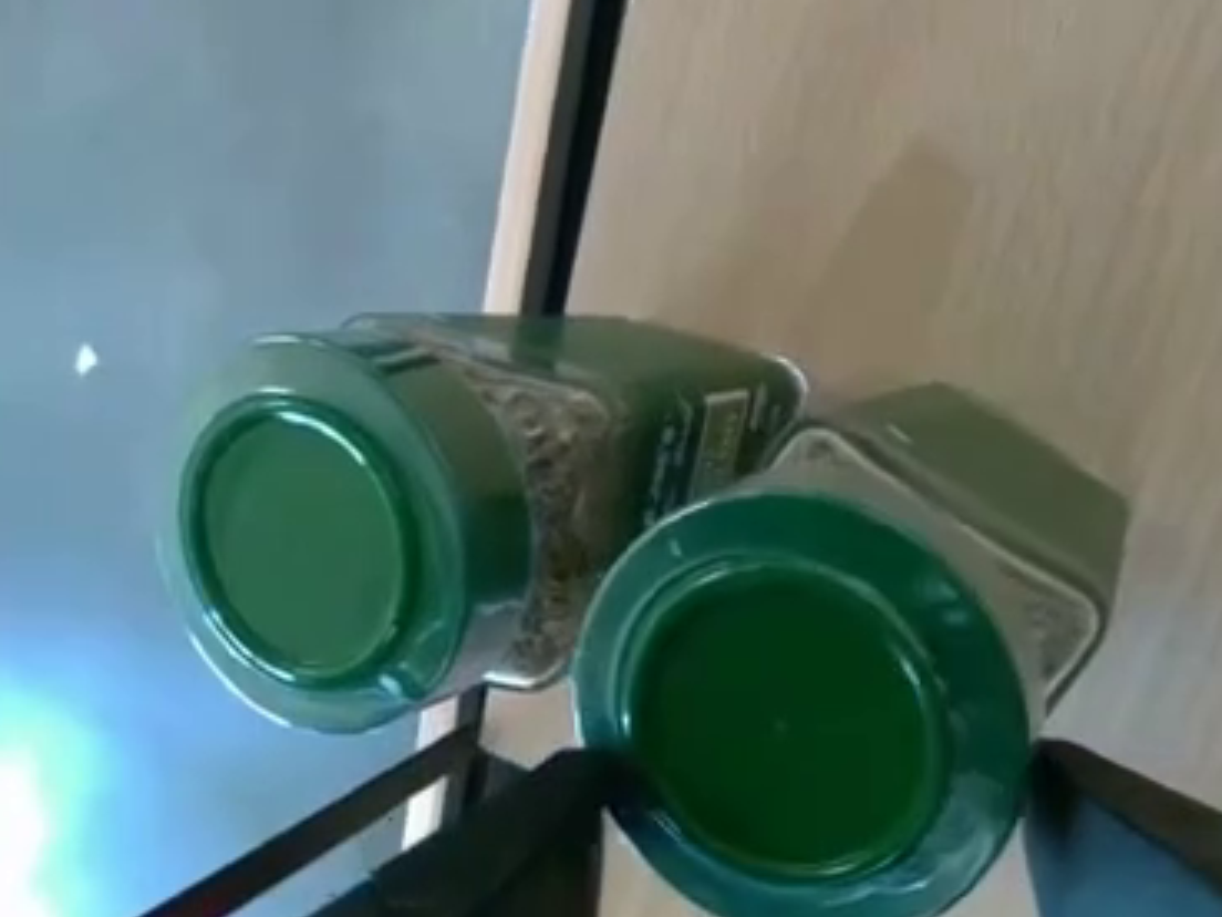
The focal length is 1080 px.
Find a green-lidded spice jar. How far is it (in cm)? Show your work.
Pixel: (845, 629)
Endpoints: (632, 549), (1030, 748)
Size in pixels = √((1030 - 632)² + (748 - 549)²) = 445 px
True size ≈ 3.7 cm
Distance = focal length · true size / size in pixels = 1080 · 3.7 / 445 = 9.0 cm
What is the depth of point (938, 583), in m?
0.086
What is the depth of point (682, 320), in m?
0.203
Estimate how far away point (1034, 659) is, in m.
0.095
